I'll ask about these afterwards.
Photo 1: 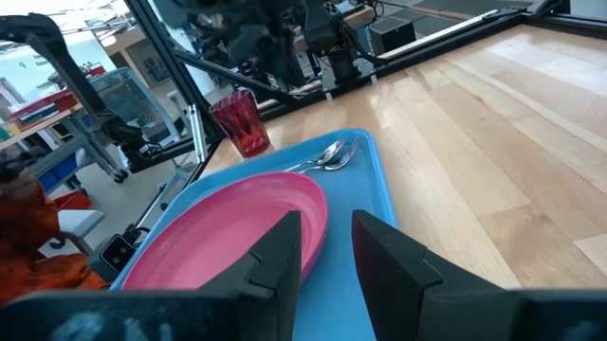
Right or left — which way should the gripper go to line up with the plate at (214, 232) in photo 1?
left

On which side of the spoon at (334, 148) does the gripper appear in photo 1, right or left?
left

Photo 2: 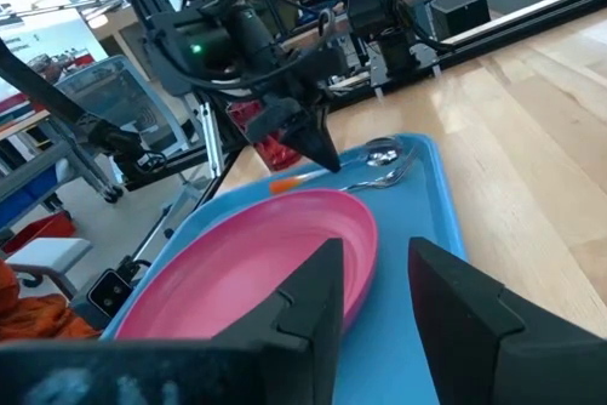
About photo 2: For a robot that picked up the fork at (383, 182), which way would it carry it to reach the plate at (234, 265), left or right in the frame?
left

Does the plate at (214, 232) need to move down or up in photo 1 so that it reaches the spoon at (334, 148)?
up

